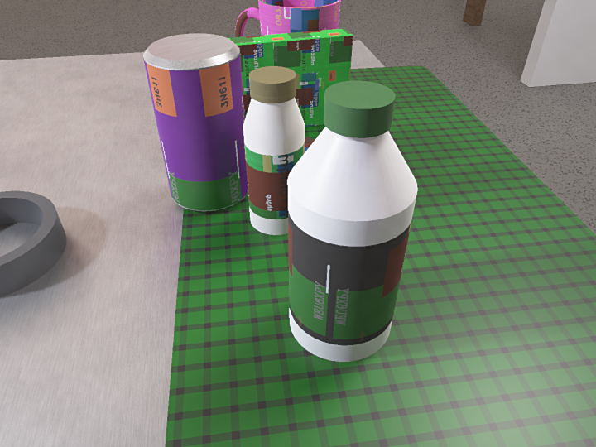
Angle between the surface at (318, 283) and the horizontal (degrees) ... 90
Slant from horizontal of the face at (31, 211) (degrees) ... 90
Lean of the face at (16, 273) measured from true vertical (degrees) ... 0
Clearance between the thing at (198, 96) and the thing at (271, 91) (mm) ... 14
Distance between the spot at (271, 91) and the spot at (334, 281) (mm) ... 131
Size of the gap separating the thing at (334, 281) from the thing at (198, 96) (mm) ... 106
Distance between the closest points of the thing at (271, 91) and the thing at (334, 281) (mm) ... 58
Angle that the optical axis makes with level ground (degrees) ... 38
